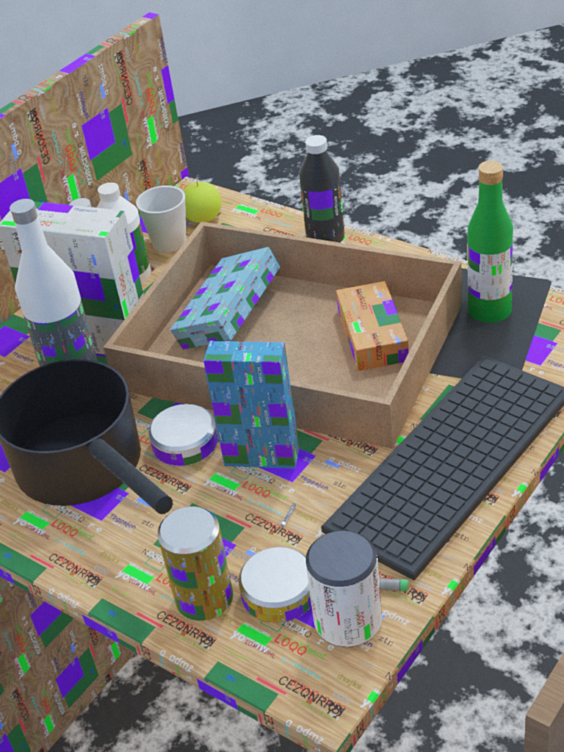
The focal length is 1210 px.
Prompt: Let's figure out how wide the box at (x=252, y=403) is.
Response: 0.3 feet

Prompt: Along the viewing direction, how far away is the pot?
Response: 5.3 feet

Prompt: Quick one: is the cup under 0.1 feet wide?
Response: No

Prompt: Find the distance between the cup and the camera.
Response: 6.0 feet

